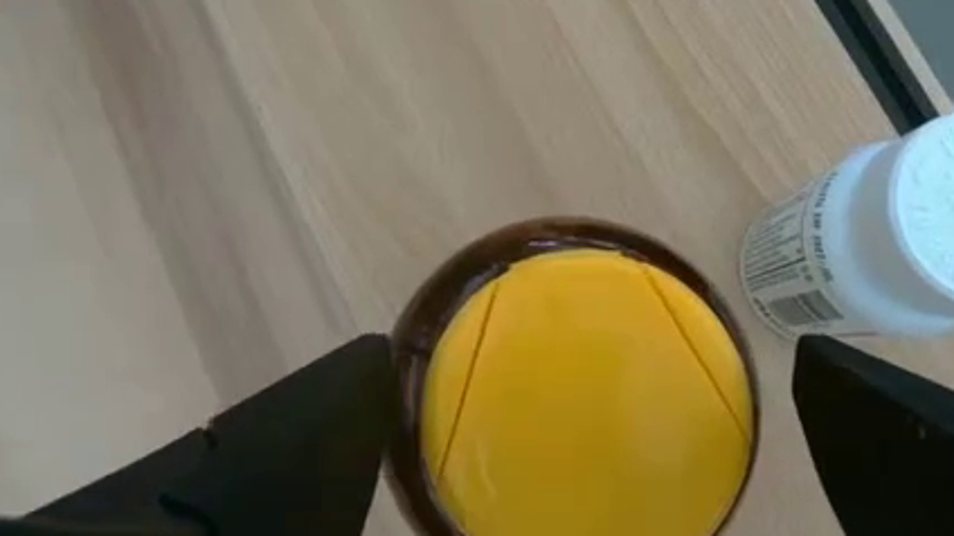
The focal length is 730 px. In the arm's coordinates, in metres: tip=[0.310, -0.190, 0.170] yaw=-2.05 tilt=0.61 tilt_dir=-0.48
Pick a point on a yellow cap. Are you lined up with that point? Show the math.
Yellow cap: at (583, 406)
Spot straight below the gripper: (602, 361)
Gap right in the picture ≈ -0.004 m
Gap up in the picture ≈ -0.007 m
Picture right, in the arm's axes = (cos(yaw), sin(yaw)) = (cos(-2.05), sin(-2.05)) = (-0.461, -0.887)
Picture up, in the arm's axes = (-sin(yaw), cos(yaw)) = (0.887, -0.461)
Move = gap right × picture right + gap up × picture up = -0.004 × (-0.461, -0.887) + (-0.007) × (0.887, -0.461) = (-0.004, 0.007) m
New position = tip + move = (0.310, -0.190) + (-0.004, 0.007) = (0.306, -0.183) m
Distance to move = √((-0.004)² + 0.007²) = 0.008 m
Lined up (within 0.02 m)? 0.008 < 0.02, so yes
